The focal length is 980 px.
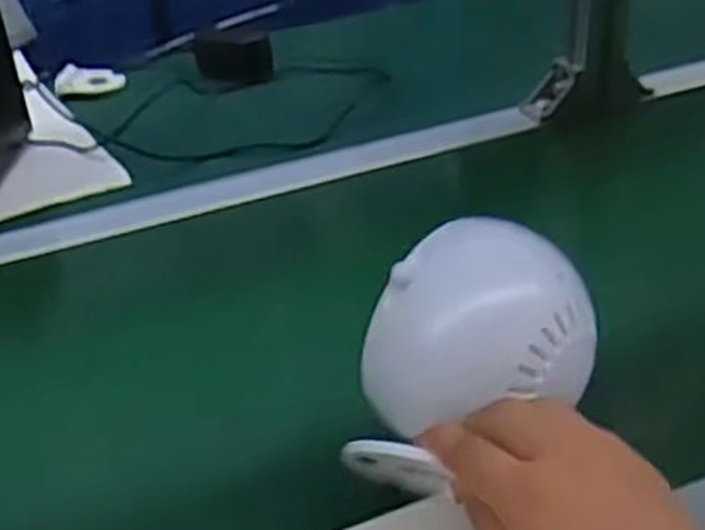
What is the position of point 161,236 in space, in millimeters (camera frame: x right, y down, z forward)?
(-244, -36, 1237)

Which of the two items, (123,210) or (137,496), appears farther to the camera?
(137,496)

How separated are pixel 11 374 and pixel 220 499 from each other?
31.9cm

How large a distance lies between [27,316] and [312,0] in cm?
54.2

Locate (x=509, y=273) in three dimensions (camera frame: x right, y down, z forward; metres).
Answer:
(0.066, 0.004, 0.418)

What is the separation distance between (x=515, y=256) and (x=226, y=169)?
46.1 centimetres

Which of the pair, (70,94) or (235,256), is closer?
(70,94)

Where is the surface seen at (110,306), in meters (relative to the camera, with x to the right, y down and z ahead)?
(-0.312, 0.053, 1.239)

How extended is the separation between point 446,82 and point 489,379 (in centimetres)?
58.0

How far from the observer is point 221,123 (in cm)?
88.8

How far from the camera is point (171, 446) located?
126.2cm

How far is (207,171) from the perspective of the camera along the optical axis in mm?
841

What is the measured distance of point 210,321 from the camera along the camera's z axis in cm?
126.2

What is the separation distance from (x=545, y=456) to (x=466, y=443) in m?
0.03

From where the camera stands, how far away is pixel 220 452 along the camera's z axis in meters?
1.28

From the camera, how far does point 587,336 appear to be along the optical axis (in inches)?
17.05

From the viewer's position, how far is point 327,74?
1.00 m

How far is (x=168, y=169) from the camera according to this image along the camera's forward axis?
83.9cm

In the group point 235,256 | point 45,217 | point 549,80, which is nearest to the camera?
point 45,217

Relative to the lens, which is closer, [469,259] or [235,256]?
[469,259]

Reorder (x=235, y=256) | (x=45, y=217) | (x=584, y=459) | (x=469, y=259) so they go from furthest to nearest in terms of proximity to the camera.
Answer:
(x=235, y=256), (x=45, y=217), (x=469, y=259), (x=584, y=459)

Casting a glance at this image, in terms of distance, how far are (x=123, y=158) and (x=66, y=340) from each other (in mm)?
467

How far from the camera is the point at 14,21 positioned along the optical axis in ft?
3.62
